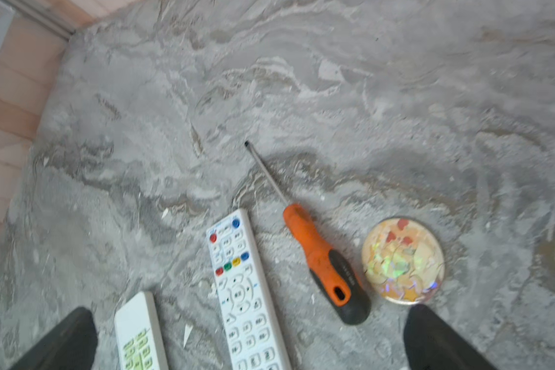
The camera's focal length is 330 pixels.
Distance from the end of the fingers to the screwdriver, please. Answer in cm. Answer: 17.3 cm.
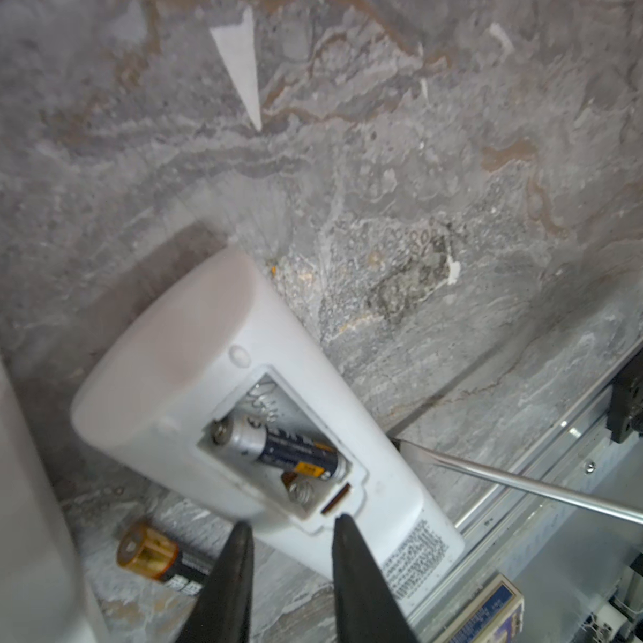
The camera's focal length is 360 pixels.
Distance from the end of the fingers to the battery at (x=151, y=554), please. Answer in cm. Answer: 3.7 cm.
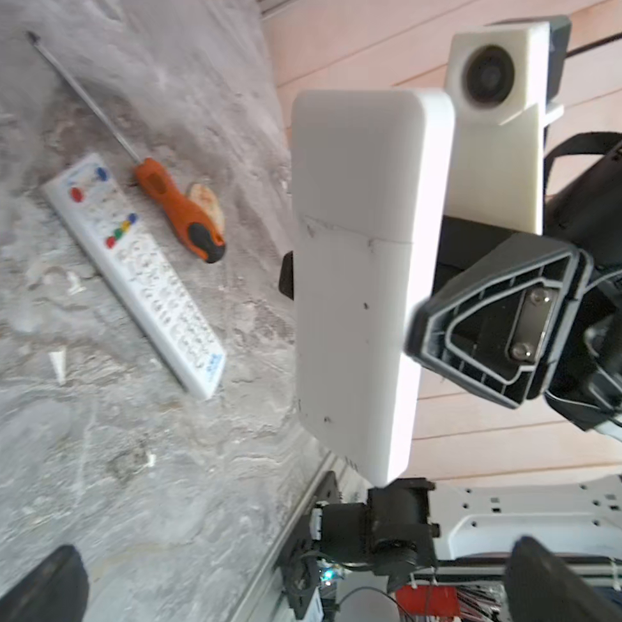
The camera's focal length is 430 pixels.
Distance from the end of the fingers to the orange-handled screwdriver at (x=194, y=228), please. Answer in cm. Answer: 31.3 cm.
